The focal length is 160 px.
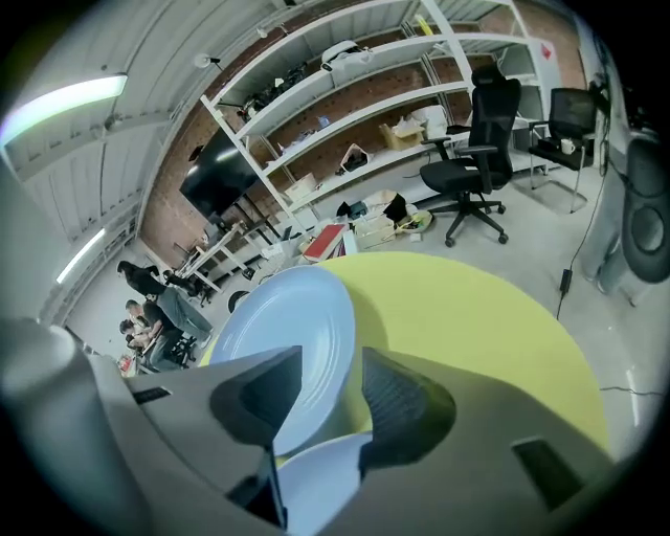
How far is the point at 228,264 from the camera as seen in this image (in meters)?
2.932

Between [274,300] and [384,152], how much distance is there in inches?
65.24

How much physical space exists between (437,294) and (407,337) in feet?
0.184

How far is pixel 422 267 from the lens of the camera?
0.594ft

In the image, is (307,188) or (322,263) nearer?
(322,263)

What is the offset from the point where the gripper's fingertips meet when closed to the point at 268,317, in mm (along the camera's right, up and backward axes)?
(-99, -26, -146)

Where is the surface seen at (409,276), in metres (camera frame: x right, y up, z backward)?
(0.097, -0.007, -0.182)

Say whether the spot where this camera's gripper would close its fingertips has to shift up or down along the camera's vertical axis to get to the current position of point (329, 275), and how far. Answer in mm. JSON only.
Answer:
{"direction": "up", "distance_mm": 47}

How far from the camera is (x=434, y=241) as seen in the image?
3.470 feet

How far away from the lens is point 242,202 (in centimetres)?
202.6

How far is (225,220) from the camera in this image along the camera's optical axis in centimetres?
226.7

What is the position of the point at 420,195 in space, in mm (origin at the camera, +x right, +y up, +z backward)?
(848, 723, -1304)

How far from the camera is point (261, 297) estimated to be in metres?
0.269

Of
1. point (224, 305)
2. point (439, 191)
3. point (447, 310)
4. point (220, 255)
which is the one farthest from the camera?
point (220, 255)

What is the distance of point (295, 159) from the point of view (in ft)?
5.466

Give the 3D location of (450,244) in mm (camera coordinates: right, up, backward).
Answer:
(824, 184, -931)

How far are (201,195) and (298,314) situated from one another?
2321 mm

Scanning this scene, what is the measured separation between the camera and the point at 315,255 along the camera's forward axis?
33.98 inches

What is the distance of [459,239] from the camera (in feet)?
3.117

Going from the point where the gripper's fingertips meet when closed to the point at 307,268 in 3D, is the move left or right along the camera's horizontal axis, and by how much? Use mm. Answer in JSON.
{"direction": "left", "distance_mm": 30}

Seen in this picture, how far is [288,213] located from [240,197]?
69.2 centimetres

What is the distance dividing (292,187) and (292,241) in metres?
0.534

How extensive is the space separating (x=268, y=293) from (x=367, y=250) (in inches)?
47.29

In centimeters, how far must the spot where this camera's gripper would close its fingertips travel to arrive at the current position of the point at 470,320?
13.6

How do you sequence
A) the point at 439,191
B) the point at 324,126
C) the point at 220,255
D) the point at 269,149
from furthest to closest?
the point at 220,255 → the point at 269,149 → the point at 324,126 → the point at 439,191

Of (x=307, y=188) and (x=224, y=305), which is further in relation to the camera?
(x=224, y=305)

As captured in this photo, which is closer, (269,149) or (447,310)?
(447,310)
